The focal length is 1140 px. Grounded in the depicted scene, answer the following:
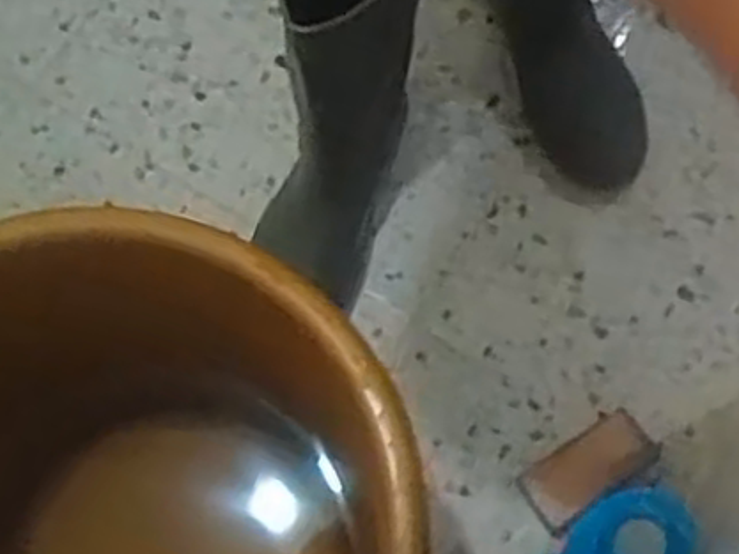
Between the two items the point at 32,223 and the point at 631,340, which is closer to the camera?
the point at 32,223

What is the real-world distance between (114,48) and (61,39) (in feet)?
0.154

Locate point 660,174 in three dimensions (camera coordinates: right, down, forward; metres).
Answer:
(0.244, -0.086, 0.958)

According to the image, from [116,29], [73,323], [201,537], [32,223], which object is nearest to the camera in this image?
[32,223]

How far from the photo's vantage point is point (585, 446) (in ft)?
2.875

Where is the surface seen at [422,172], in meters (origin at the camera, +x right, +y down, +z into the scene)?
(0.045, -0.089, 0.974)

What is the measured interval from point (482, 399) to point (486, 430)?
2.6cm

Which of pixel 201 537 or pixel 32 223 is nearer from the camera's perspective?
pixel 32 223

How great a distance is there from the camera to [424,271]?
945 millimetres

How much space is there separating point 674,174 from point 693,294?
0.346 feet

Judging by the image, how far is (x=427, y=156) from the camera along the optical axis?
975 mm

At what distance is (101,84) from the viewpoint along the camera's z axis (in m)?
0.997

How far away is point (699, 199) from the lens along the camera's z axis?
954mm

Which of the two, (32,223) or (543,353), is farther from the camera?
(543,353)

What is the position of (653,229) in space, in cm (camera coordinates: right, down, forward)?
(23.6, -4.0, 94.8)

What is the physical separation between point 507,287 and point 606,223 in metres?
0.100

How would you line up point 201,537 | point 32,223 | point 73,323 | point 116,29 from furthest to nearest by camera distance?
point 116,29, point 201,537, point 73,323, point 32,223

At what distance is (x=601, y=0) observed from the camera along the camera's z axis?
38.07 inches

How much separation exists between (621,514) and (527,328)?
0.262 m

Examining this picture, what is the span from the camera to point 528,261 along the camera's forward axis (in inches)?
37.07

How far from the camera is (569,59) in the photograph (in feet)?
3.194

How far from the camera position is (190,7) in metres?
1.024

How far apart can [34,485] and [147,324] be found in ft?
0.430
